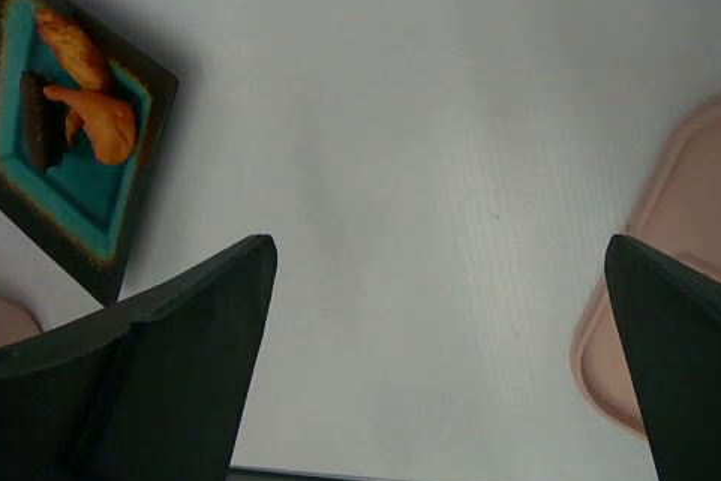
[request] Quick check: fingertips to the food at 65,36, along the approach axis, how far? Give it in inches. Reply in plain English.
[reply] 9.4 inches forward.
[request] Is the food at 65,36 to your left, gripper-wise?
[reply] Yes.
